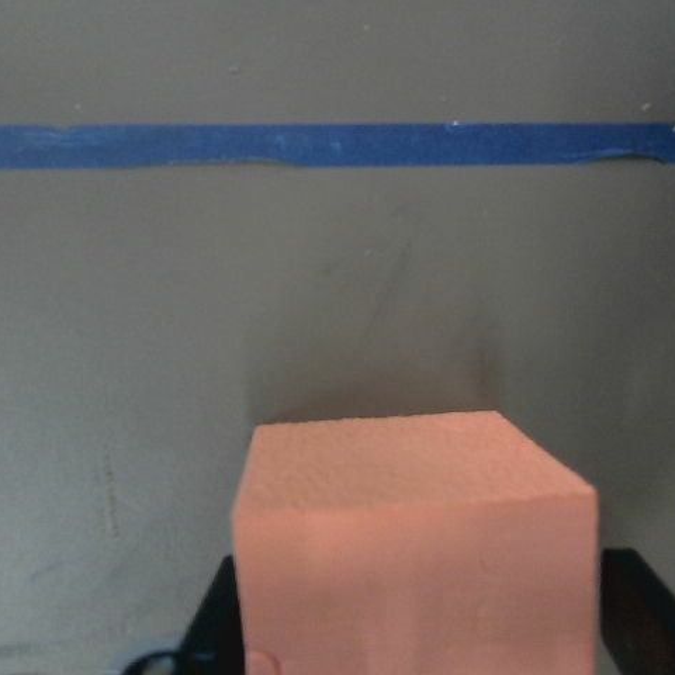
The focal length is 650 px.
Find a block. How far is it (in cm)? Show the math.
Pixel: (423, 544)
Opposite edges: (234, 543), (595, 543)
Apparent size = 595 − 234 = 361 px
True size ≈ 5.9 cm
Distance from the camera = focal length × true size ÷ apparent size = 650 × 5.9 ÷ 361 = 10.6 cm
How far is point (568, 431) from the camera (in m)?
0.167
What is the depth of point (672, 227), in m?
0.163
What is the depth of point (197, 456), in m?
0.157
